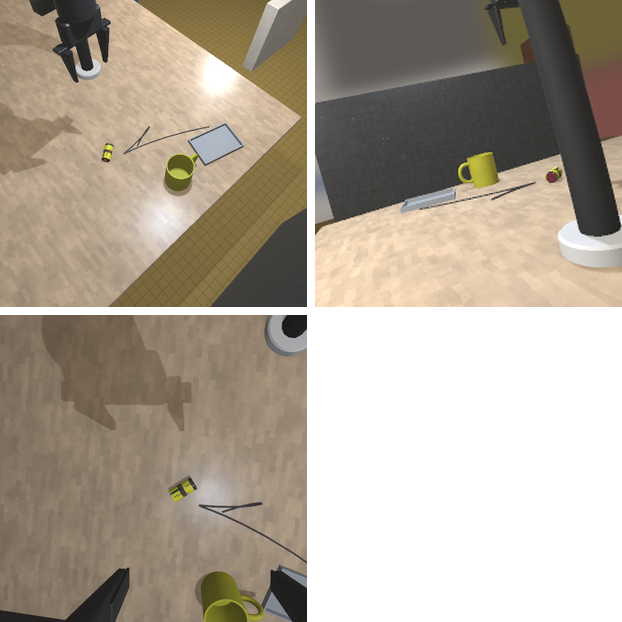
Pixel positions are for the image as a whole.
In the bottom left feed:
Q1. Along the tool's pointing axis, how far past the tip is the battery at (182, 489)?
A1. About 0.294 m.

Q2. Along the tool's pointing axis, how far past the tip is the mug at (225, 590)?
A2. About 0.259 m.

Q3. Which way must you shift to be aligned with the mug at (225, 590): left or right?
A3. The answer is right.

